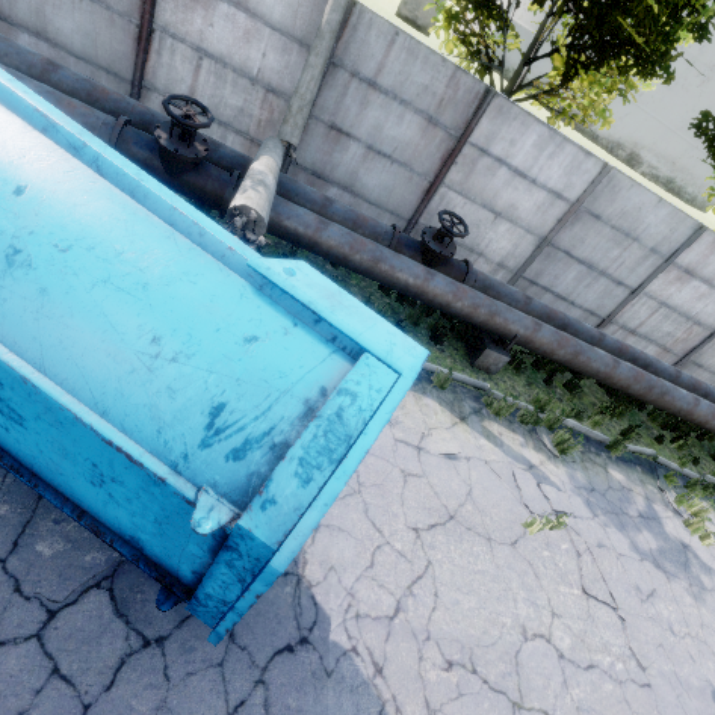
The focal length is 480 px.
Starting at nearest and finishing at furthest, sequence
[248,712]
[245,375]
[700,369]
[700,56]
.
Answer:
[245,375] → [248,712] → [700,369] → [700,56]

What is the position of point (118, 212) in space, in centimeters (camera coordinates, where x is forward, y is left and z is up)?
(313, 151, 91)

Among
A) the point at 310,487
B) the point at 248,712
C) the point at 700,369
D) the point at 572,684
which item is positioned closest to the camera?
the point at 310,487

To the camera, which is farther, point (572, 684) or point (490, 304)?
point (490, 304)

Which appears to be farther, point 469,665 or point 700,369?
point 700,369

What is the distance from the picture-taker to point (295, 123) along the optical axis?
823 cm

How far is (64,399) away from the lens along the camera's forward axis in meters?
2.76

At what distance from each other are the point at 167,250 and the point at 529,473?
670 cm

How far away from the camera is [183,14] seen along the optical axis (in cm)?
846

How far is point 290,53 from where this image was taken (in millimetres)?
8816

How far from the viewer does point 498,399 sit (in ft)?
27.7

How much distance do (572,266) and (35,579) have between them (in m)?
11.5

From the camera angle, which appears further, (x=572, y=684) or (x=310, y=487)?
(x=572, y=684)

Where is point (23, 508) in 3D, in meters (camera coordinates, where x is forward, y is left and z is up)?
(4.07, 2.87, -1.31)

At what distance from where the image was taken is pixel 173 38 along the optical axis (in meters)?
8.67

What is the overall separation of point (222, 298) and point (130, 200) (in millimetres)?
944

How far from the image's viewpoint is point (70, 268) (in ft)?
9.42

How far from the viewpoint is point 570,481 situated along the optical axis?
325 inches

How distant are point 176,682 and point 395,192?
365 inches

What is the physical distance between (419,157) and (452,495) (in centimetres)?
674

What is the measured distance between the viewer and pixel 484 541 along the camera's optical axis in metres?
6.30

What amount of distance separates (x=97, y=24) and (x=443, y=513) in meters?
9.66

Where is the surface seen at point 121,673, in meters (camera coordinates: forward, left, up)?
(3.56, 1.81, -2.43)
